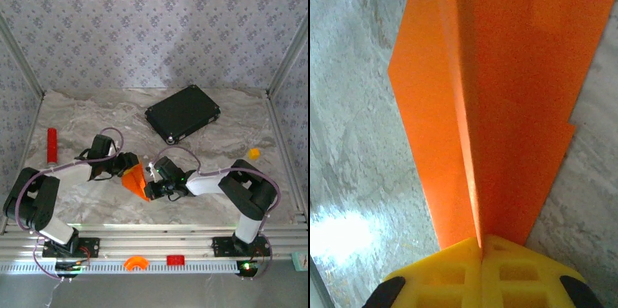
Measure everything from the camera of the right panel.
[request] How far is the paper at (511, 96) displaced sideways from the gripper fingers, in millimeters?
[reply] 10 mm right or so.
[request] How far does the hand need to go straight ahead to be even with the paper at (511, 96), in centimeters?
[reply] Estimated 1.9 cm.
